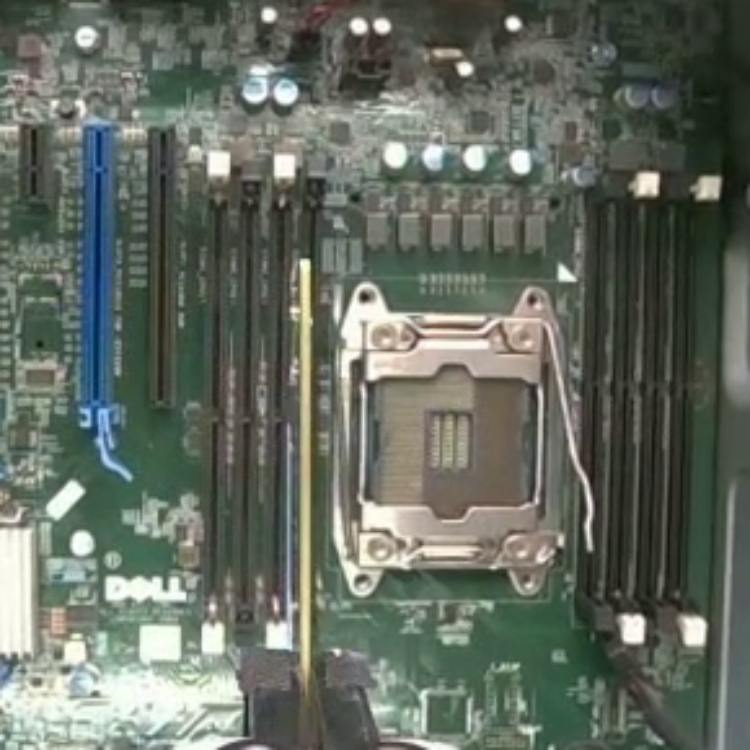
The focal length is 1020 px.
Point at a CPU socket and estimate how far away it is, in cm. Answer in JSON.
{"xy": [443, 409], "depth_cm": 33.7}
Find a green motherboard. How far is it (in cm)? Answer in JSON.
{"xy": [430, 151], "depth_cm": 33.2}
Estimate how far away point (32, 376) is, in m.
0.334
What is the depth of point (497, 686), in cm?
34.4
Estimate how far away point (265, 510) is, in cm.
33.6
